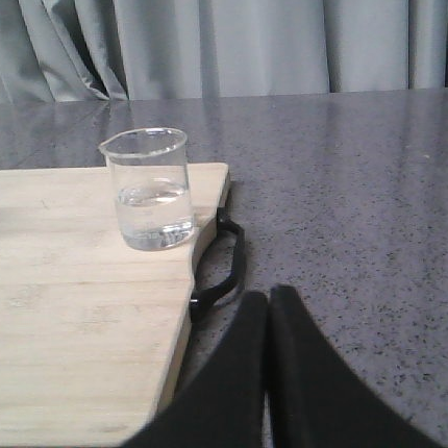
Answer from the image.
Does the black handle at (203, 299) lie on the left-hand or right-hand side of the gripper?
left
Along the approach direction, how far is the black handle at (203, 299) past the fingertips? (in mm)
123 mm
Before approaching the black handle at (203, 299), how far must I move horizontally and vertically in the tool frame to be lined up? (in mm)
left: 33 mm and down: 73 mm
